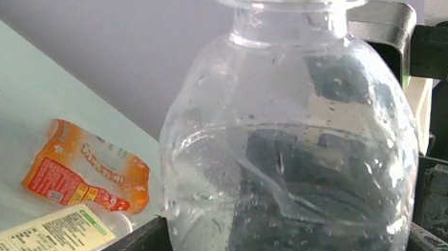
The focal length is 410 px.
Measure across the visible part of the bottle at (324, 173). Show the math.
True size ~ 5.7 cm
Edges: (162, 173), (415, 173)
Apparent size = 415 - 162 = 253 px
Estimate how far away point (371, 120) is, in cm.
8.4
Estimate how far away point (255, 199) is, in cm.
8.4
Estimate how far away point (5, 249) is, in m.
0.328
